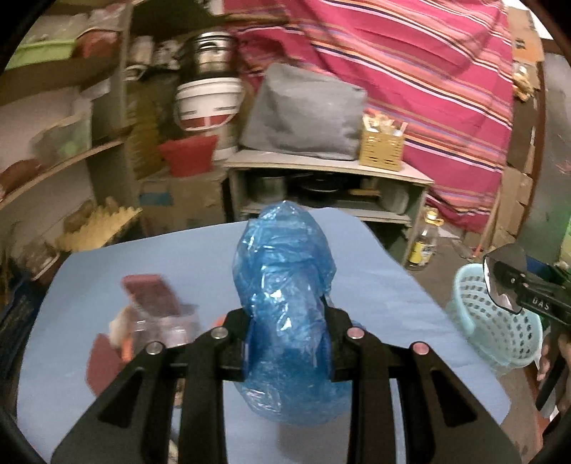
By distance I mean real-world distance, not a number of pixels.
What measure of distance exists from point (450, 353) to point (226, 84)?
3.440 ft

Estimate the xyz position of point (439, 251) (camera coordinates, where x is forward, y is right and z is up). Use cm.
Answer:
(123.7, 105.5, -11.5)

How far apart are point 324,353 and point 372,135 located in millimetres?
764

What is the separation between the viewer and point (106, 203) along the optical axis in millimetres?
586

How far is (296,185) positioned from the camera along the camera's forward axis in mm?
865

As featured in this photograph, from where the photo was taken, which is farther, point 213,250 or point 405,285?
point 213,250

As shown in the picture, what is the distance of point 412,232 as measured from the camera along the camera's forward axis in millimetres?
803

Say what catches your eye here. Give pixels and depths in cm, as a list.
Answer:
- blue bag (285, 303): 8.8 cm

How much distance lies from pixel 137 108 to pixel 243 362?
37.72 inches

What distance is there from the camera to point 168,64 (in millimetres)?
722

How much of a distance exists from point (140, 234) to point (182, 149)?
0.362m

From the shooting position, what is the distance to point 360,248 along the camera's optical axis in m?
0.401

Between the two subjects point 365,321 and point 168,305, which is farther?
point 365,321

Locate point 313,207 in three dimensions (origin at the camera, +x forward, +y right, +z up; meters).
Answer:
(0.875, 0.110, 0.110)

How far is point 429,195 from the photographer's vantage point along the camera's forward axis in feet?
3.608

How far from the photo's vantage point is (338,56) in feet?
2.497

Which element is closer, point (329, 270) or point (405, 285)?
point (329, 270)

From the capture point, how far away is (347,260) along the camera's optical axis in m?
0.372
